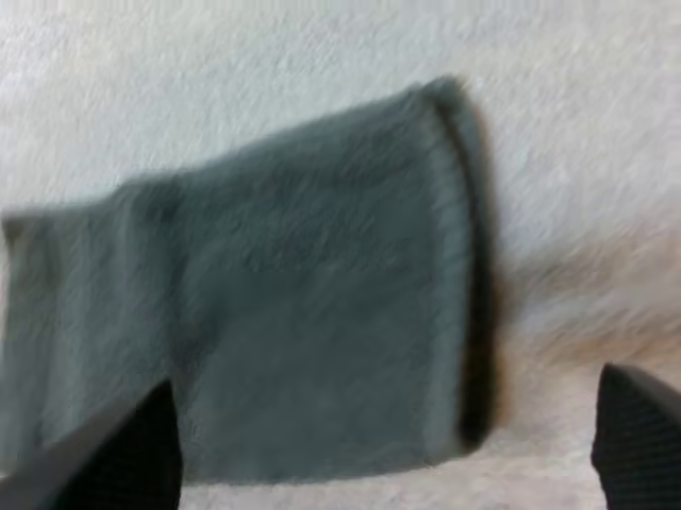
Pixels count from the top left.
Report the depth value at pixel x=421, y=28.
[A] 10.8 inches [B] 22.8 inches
[A]
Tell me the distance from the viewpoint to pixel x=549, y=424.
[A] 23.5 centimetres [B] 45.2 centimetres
[A]
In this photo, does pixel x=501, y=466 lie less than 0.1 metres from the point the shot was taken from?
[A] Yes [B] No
[B]
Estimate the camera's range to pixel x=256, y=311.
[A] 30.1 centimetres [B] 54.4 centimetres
[A]
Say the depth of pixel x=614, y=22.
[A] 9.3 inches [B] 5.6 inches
[A]
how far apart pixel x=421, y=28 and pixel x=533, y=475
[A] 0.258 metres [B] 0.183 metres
[B]
